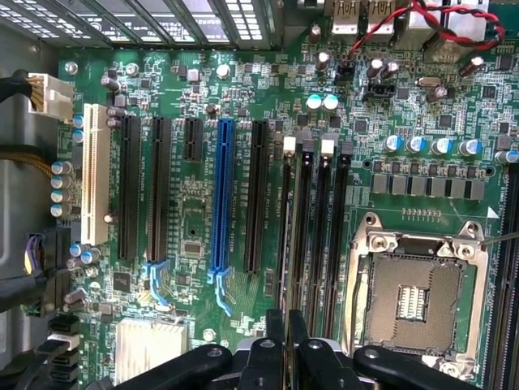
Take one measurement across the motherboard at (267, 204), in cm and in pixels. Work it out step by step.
Real span ≈ 27.3 cm
Opposite edges: (54, 205), (506, 203)
Span in the image = sqrt((506 - 54)^2 + (205 - 203)^2) = 452 px
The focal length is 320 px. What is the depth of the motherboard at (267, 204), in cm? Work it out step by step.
Depth = focal length * real span / span in the image = 320 * 27.3 / 452 = 19.3 cm
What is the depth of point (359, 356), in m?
0.095
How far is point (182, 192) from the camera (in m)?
0.203
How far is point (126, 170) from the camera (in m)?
0.197
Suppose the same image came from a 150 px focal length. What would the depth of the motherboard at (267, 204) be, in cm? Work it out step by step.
Depth = focal length * real span / span in the image = 150 * 27.3 / 452 = 9.1 cm
